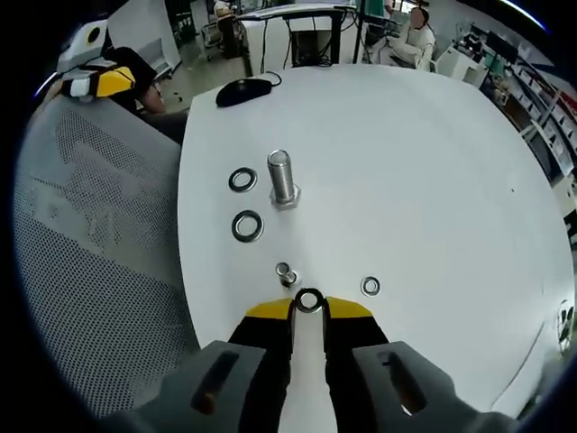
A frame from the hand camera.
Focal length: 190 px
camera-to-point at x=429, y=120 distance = 11 inches
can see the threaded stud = Yes
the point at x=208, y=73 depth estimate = 85 inches
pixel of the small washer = x=371, y=285
